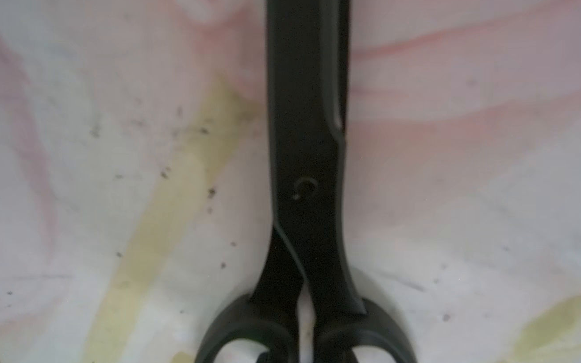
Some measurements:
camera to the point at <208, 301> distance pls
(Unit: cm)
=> Around 8.8 cm
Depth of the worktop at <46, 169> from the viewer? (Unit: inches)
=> Around 2.9 in
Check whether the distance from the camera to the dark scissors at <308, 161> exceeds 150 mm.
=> No
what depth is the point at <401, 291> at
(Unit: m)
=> Around 0.080 m
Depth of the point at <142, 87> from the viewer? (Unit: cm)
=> Around 6.4 cm
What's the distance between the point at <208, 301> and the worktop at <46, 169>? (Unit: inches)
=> Around 2.0 in
